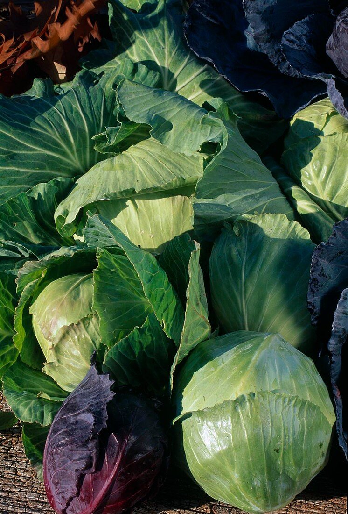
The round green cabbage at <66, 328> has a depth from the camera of 86cm.
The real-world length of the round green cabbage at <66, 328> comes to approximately 13cm.
